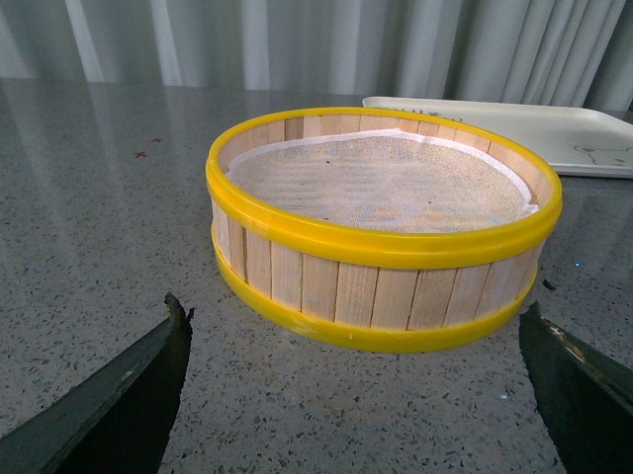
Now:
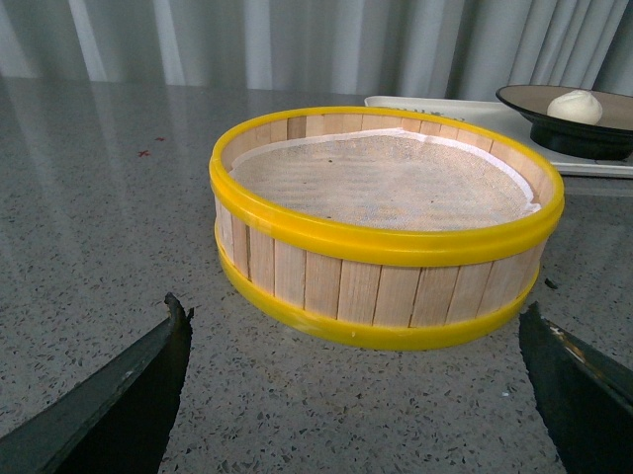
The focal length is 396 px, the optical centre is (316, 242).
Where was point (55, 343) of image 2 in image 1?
[50, 346]
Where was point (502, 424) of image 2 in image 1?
[501, 426]
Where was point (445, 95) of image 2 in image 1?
[443, 95]
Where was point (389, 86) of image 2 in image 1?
[387, 86]
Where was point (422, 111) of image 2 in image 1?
[420, 111]
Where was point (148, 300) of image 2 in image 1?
[144, 303]
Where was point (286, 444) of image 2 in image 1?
[283, 449]
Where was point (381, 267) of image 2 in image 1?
[378, 269]
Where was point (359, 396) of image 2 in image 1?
[356, 399]
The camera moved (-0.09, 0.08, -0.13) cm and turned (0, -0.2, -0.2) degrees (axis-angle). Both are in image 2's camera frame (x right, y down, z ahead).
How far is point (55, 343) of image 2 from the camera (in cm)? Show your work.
Match in image 1: (50, 346)
Lens distortion: small
With the camera's turn undone = (50, 346) rotated by (0, 0.2, 0.2) degrees = (52, 345)
Disparity in x = 52 - 55 = -3 px, too small to triangulate
Depth ≈ 19.2 cm
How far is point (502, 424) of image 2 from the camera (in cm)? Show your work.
Match in image 1: (501, 426)
Lens distortion: small
With the camera's turn undone = (501, 426) rotated by (0, 0.2, 0.2) degrees = (502, 427)
Disparity in y = 427 - 424 = 3 px, too small to triangulate
Depth ≈ 16.7 cm
